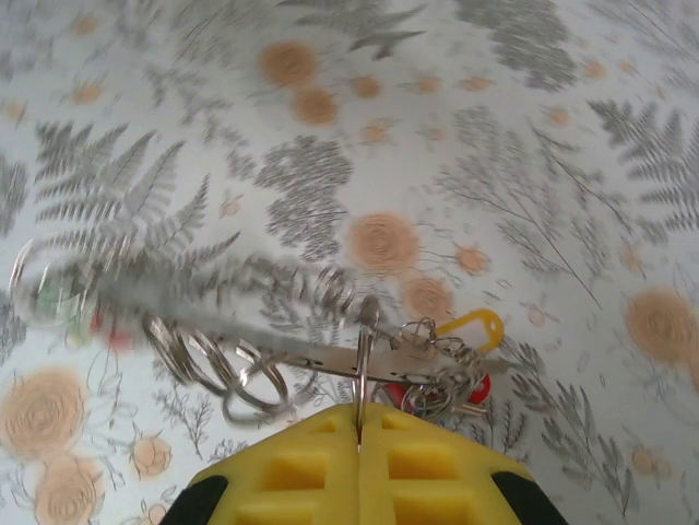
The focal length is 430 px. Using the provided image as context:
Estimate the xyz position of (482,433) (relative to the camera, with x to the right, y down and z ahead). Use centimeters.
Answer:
(6.7, 8.9, 22.1)

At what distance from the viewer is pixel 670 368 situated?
242 millimetres

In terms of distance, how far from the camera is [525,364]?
0.24 meters

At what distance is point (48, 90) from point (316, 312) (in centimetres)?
22.5

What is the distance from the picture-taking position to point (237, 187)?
258 millimetres

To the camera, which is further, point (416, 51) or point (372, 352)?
point (416, 51)

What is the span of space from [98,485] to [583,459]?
0.24 m

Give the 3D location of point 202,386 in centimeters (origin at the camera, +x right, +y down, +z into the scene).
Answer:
(-7.6, 6.3, 21.6)

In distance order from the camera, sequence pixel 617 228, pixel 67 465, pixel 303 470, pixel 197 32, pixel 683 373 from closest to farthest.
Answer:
pixel 303 470 → pixel 67 465 → pixel 683 373 → pixel 617 228 → pixel 197 32

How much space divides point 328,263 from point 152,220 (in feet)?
0.34

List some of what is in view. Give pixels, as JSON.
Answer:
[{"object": "keyring", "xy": [364, 370]}]

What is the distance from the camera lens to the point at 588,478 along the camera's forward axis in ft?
0.71

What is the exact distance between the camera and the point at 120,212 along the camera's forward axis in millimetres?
245

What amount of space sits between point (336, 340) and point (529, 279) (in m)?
0.12

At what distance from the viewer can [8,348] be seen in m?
0.21

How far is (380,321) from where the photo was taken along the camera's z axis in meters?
0.24

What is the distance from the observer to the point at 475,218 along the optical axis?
0.27 meters

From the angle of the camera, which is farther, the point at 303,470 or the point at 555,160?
the point at 555,160
